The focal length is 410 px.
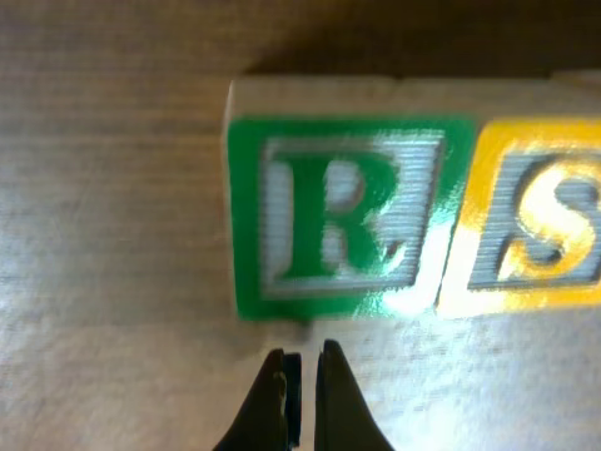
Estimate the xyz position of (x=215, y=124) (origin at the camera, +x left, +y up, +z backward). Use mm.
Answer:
(16, 19, -75)

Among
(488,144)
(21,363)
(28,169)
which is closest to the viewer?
(488,144)

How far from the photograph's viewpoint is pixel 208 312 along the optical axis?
0.312 ft

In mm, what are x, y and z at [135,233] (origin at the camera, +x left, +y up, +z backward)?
(34, -2, -83)

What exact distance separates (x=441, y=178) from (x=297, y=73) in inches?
1.38

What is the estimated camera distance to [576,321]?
0.113 metres

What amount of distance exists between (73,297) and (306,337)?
0.055 metres

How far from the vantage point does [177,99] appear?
7.2cm

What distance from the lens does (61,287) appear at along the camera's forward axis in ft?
0.285

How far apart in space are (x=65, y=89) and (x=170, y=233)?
3.2 cm

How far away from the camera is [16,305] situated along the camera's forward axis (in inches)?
3.43

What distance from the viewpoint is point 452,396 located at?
12.1 cm

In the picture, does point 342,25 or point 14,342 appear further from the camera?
point 14,342

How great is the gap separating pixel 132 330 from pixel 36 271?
0.079 feet

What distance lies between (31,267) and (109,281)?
16 millimetres

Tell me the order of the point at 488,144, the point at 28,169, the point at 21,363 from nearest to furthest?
the point at 488,144, the point at 28,169, the point at 21,363

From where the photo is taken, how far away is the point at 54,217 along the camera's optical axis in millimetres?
79

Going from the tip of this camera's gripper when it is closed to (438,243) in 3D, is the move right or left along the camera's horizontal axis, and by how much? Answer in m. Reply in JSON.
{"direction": "right", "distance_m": 0.022}

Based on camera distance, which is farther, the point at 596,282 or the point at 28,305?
the point at 28,305

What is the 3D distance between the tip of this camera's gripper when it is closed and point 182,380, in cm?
3.0

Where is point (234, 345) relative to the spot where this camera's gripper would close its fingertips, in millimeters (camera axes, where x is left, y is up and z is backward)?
(14, 4, -5)

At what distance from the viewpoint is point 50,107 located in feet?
0.230

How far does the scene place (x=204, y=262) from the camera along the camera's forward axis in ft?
0.290

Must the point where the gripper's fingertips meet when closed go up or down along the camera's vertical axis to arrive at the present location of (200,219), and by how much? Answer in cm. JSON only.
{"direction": "up", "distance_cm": 3.5}

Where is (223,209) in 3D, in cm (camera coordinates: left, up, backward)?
(1.6, 0.3, -8.3)

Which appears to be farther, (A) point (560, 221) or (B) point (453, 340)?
(B) point (453, 340)

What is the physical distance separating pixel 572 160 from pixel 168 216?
0.069 m
